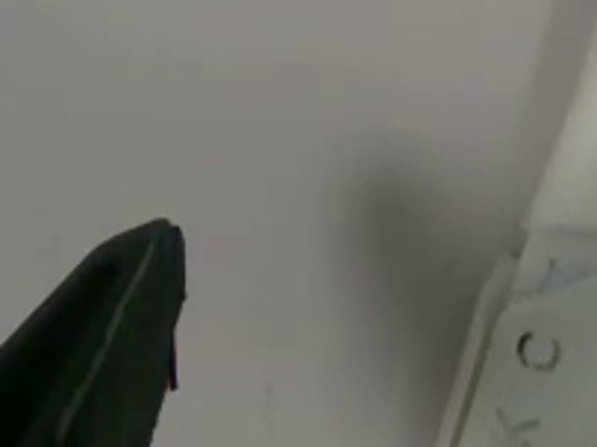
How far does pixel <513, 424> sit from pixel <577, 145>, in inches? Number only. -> 2.1
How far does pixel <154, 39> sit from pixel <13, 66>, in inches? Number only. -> 1.1
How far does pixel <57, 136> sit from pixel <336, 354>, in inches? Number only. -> 2.7
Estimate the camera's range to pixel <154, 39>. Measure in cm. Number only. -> 19.5
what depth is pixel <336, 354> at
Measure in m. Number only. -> 0.186
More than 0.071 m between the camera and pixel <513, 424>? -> Yes.
